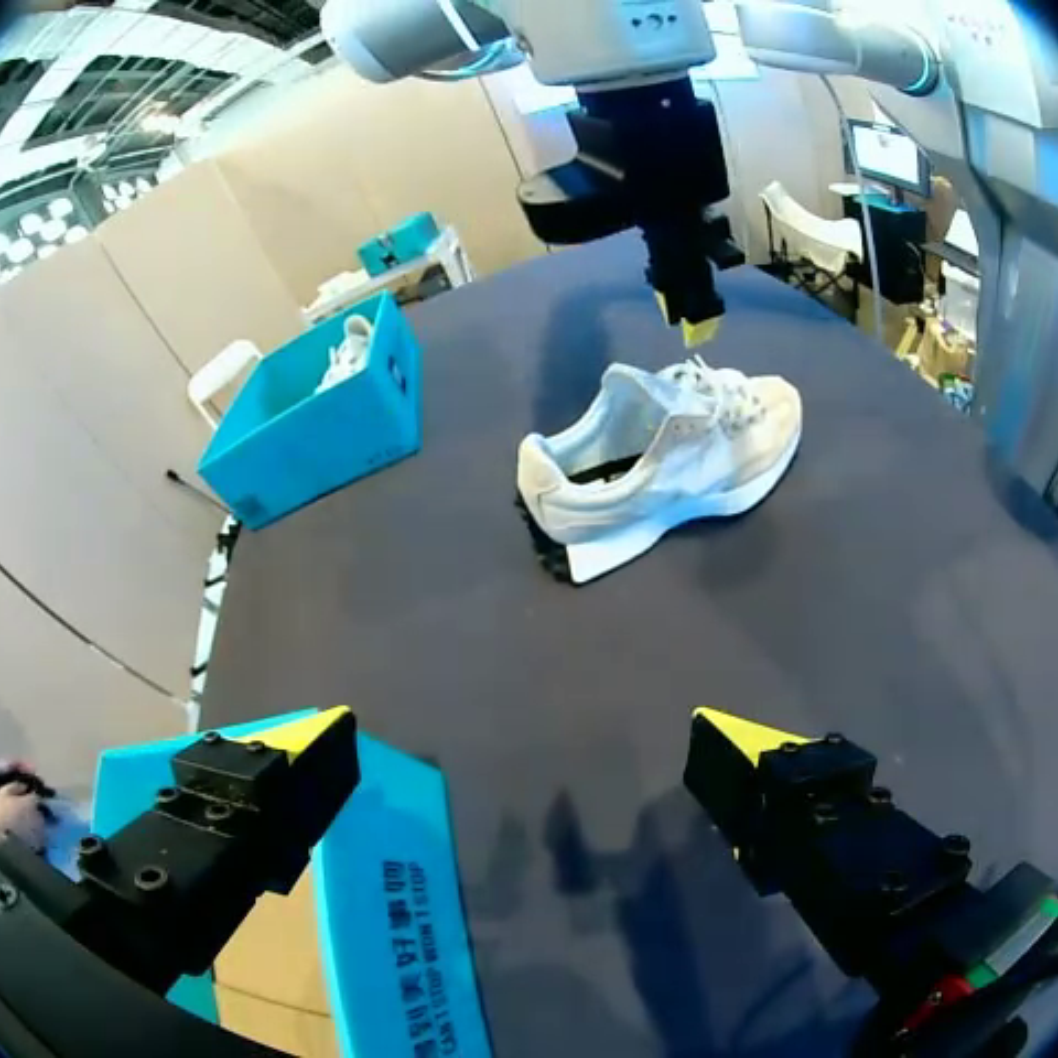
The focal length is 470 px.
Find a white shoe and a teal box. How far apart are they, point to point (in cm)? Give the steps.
White shoe: pixel (697, 439), depth ≈ 33.1 cm
Teal box: pixel (287, 446), depth ≈ 54.3 cm
Gap in the image plane ≈ 44.1 cm
Depth gap = 54.3 − 33.1 = 21.2 cm
Distance = √(gap in the image plane² + depth gap²) = √(44.1² + 21.2²) = 48.9 cm
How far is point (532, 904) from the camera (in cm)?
24.1
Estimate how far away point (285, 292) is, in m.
2.23
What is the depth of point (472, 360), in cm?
72.2
